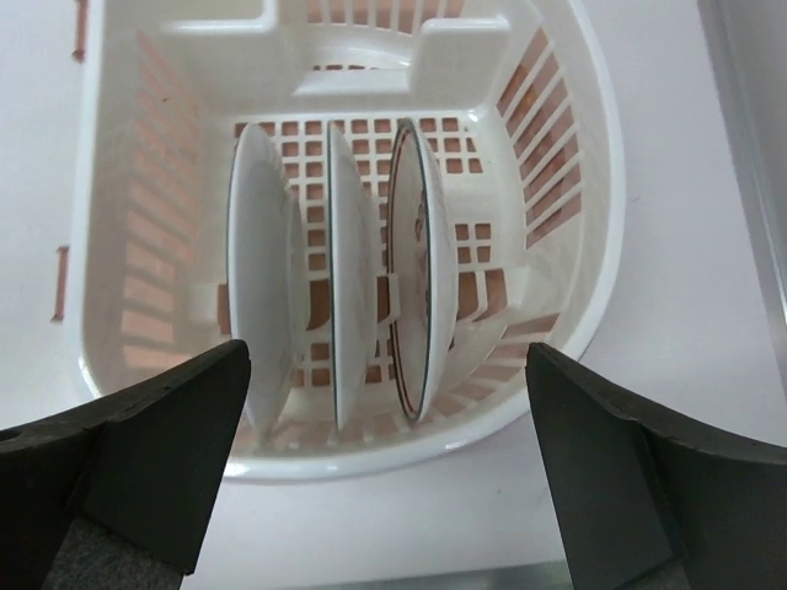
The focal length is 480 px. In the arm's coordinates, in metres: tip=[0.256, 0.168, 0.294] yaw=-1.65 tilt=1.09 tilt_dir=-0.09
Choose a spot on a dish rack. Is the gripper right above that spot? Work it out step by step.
Dish rack: at (504, 85)
Spot straight below the gripper: (391, 381)
Offset right in the picture ≈ 0.096 m
Offset up in the picture ≈ 0.253 m
Picture right, in the arm's axes = (cos(yaw), sin(yaw)) = (cos(-1.65), sin(-1.65)) = (-0.079, -0.997)
Picture up, in the arm's axes = (-sin(yaw), cos(yaw)) = (0.997, -0.079)
Move = offset right × picture right + offset up × picture up = 0.096 × (-0.079, -0.997) + 0.253 × (0.997, -0.079) = (0.245, -0.116) m
Target = tip + move = (0.256, 0.168) + (0.245, -0.116) = (0.501, 0.052) m
Distance to move = √(0.245² + (-0.116)²) = 0.271 m
Lined up (within 0.02 m)? 0.271 ≥ 0.02, so no
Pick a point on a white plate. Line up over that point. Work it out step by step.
White plate: at (351, 245)
Spot straight below the gripper: (391, 381)
Offset right in the picture ≈ -0.019 m
Offset up in the picture ≈ 0.060 m
Picture right, in the arm's axes = (cos(yaw), sin(yaw)) = (cos(-1.65), sin(-1.65)) = (-0.079, -0.997)
Picture up, in the arm's axes = (-sin(yaw), cos(yaw)) = (0.997, -0.079)
Move = offset right × picture right + offset up × picture up = -0.019 × (-0.079, -0.997) + 0.060 × (0.997, -0.079) = (0.061, 0.014) m
Target = tip + move = (0.256, 0.168) + (0.061, 0.014) = (0.317, 0.182) m
Distance to move = √(0.061² + 0.014²) = 0.063 m
Lined up before moving (within 0.02 m)? 0.063 ≥ 0.02, so no
